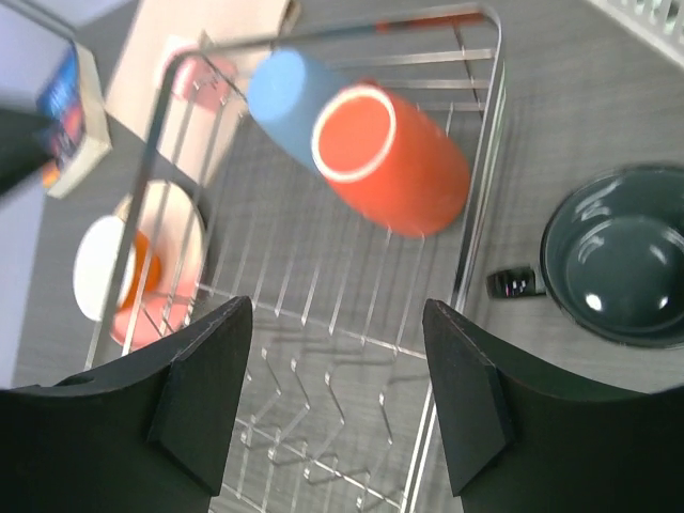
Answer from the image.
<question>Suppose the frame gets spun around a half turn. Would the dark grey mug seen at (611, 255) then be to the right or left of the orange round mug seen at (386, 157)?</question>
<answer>Left.</answer>
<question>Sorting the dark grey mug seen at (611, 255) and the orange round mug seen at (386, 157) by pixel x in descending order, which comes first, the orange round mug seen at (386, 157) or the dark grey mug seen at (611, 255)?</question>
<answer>The dark grey mug.</answer>
